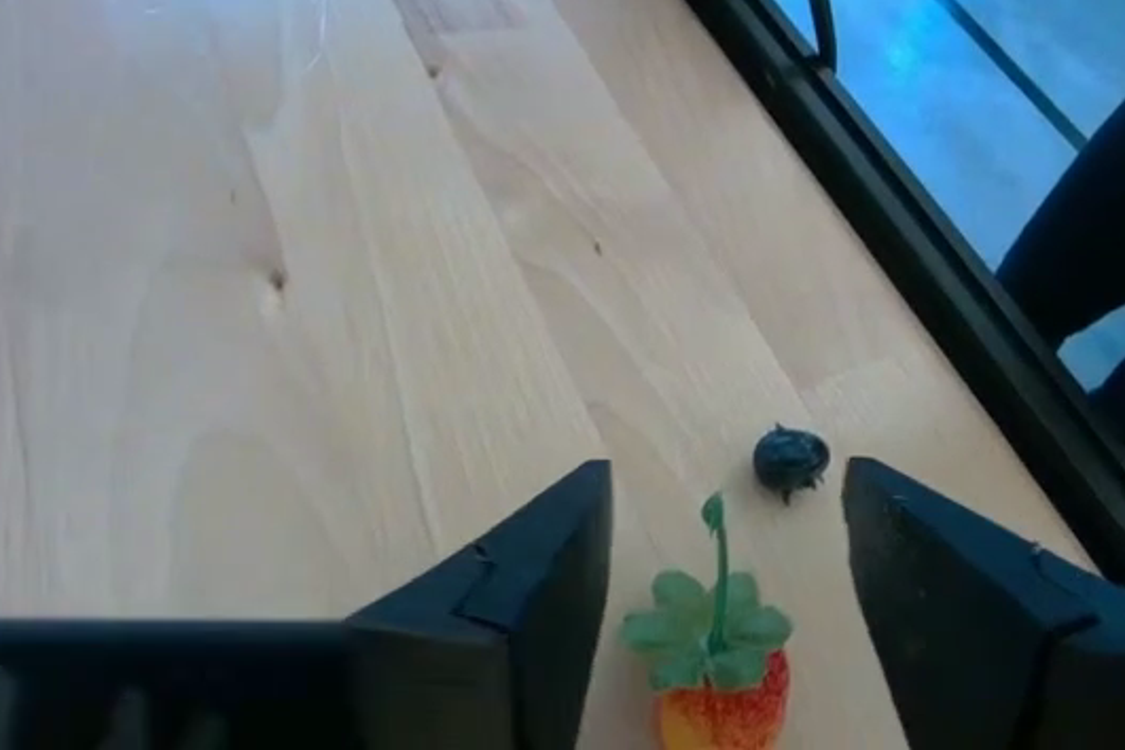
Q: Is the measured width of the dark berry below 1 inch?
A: yes
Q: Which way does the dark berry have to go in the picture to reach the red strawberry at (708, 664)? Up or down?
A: down
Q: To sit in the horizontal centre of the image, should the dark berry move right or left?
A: left
